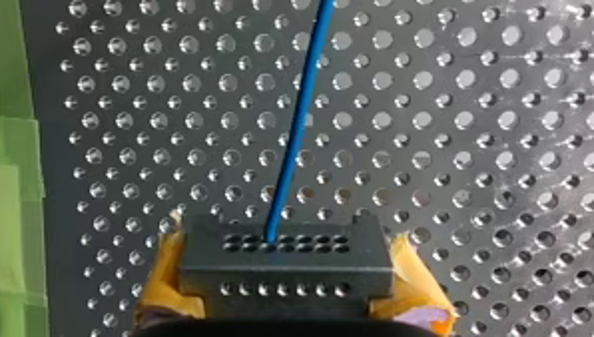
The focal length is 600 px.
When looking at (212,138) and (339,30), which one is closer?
(339,30)

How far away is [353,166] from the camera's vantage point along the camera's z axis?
1.027 feet

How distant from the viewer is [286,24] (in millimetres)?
303

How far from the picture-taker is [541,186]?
0.989ft

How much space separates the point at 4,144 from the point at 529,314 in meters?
0.303

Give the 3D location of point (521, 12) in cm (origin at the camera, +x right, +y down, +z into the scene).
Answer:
(10.4, -7.2, 28.5)

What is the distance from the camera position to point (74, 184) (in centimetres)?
34.0

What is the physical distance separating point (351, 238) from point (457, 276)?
0.218 meters

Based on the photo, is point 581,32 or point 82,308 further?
point 82,308

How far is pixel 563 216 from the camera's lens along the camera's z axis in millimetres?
303

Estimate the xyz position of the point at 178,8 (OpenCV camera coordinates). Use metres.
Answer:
(-0.061, -0.082, 0.308)

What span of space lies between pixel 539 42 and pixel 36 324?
32.3 cm

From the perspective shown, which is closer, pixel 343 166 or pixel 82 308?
pixel 343 166

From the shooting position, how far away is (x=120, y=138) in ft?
1.080

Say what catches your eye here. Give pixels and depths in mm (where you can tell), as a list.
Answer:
- blue cable [305,82]
- black connector [286,260]: 114 mm

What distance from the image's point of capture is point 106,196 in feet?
1.110

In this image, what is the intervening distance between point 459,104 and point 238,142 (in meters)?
0.115

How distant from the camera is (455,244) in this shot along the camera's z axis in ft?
1.031
